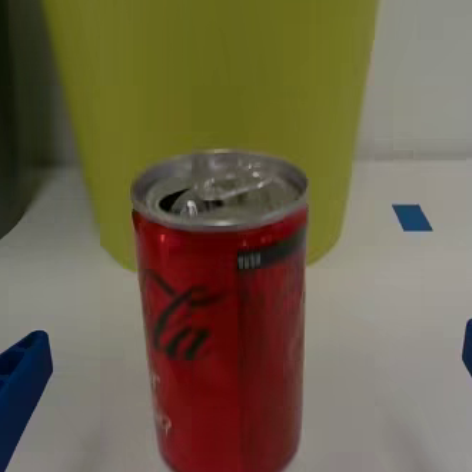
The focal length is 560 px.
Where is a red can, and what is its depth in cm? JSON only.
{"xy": [220, 261], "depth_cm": 14.5}
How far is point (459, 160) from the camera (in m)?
0.461
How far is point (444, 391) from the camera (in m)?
0.231
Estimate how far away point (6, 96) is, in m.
0.335
